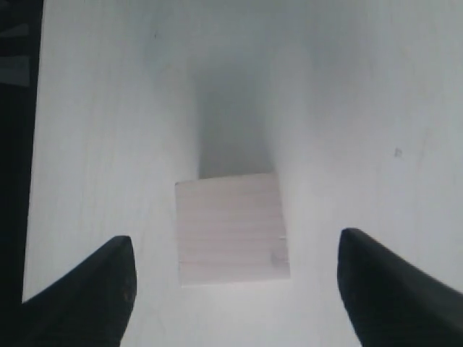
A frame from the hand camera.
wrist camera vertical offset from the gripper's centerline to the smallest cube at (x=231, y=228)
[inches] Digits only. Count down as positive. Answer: -0.2
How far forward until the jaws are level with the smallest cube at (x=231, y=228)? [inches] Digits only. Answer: 0.5
